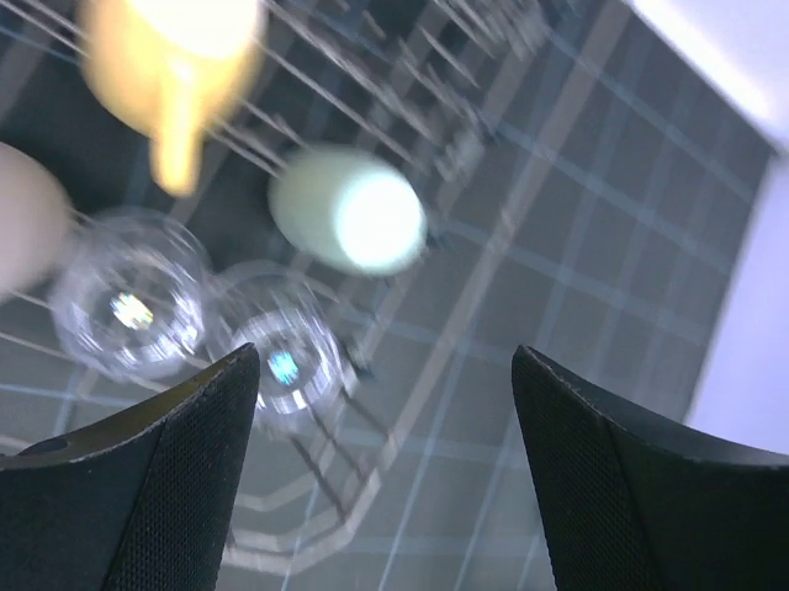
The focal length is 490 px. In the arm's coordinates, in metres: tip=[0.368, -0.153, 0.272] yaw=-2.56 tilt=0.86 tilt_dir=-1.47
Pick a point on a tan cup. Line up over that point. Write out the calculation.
Tan cup: at (170, 64)
Going straight down, the gripper lands at: (261, 296)
Gap right in the picture ≈ -0.045 m
Gap up in the picture ≈ 0.111 m
Picture right, in the arm's axes = (cos(yaw), sin(yaw)) = (cos(-2.56), sin(-2.56)) = (-0.836, -0.549)
Picture up, in the arm's axes = (-sin(yaw), cos(yaw)) = (0.549, -0.836)
Move = gap right * picture right + gap up * picture up = -0.045 * (-0.836, -0.549) + 0.111 * (0.549, -0.836) = (0.099, -0.068) m
Target = tip + move = (0.368, -0.153) + (0.099, -0.068) = (0.467, -0.221) m
Distance to move = sqrt(0.099^2 + (-0.068)^2) = 0.120 m
Already lined up (within 0.02 m)? 0.120 >= 0.02, so no
